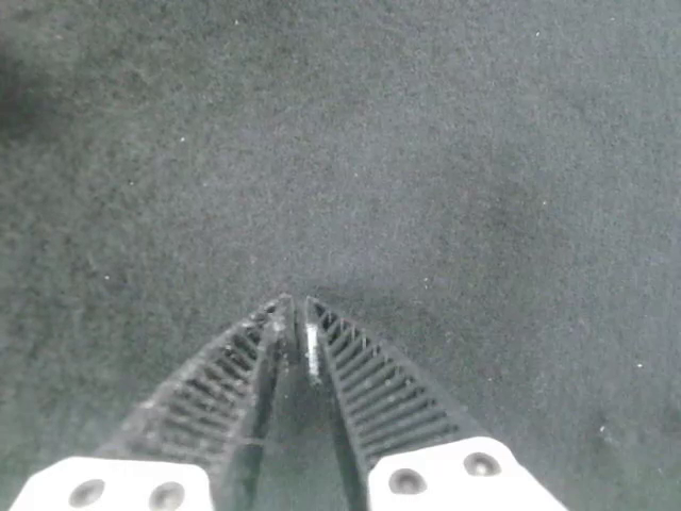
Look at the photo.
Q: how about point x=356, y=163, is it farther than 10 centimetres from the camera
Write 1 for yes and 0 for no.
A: 1
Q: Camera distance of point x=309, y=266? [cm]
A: 15.7
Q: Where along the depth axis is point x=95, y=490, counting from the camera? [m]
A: 0.074
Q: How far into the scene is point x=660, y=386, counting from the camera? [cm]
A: 20.9
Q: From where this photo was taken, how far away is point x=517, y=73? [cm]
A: 20.0
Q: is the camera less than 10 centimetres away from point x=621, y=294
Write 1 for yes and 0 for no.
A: 0
